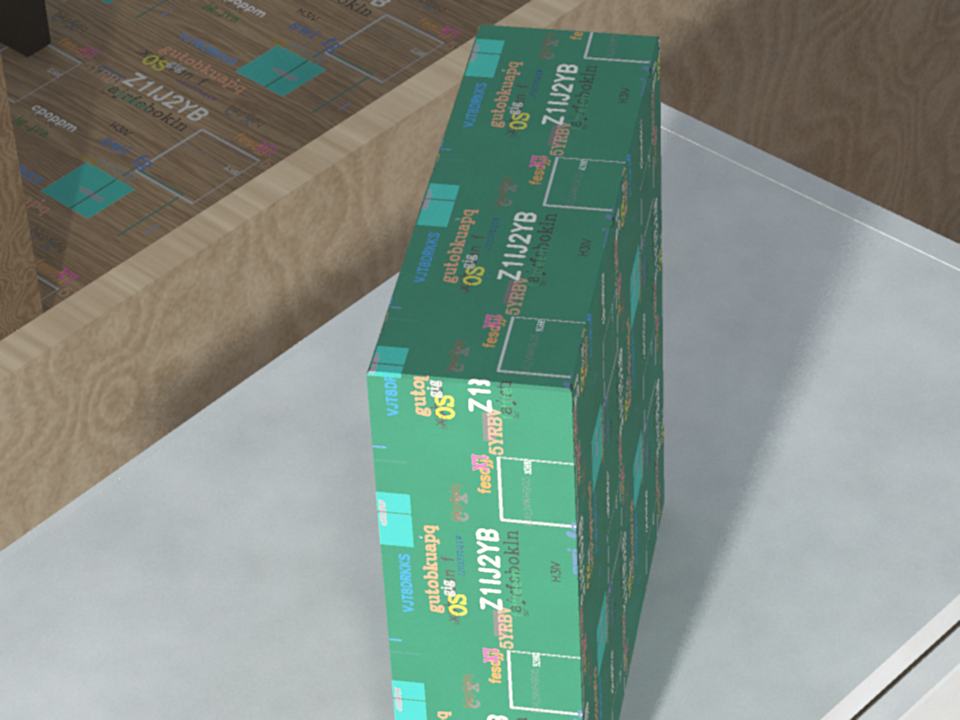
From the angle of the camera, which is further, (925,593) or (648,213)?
(925,593)

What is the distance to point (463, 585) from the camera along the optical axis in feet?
3.084

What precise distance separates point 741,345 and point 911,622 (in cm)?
15.3

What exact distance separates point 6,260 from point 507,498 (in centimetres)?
213.3

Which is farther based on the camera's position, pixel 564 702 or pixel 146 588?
pixel 146 588

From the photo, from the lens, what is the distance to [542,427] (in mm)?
896

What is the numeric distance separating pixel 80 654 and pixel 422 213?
0.231 metres

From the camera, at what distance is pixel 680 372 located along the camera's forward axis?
1.190 m

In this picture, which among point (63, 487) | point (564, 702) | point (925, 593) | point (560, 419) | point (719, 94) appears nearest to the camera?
point (560, 419)

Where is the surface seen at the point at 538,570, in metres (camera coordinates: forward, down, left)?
(0.931, 0.059, -0.016)

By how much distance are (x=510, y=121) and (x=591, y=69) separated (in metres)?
0.035

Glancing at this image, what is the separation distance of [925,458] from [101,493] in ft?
0.942

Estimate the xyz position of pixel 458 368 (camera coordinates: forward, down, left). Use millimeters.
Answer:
(895, 2, 6)

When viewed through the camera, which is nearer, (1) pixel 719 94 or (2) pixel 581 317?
(2) pixel 581 317

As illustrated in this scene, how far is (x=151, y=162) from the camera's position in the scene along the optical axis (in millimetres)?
3289

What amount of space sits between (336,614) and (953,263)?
0.937 ft

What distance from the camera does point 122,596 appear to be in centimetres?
111.3

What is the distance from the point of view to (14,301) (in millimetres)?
3030

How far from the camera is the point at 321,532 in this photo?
113.3cm

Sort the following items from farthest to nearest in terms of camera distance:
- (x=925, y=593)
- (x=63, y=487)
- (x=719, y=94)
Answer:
(x=719, y=94) > (x=63, y=487) > (x=925, y=593)

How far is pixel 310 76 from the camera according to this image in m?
3.392

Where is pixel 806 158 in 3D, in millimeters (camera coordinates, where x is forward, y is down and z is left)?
(1811, -110, -179)

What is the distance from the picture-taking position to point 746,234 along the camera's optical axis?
1251 mm
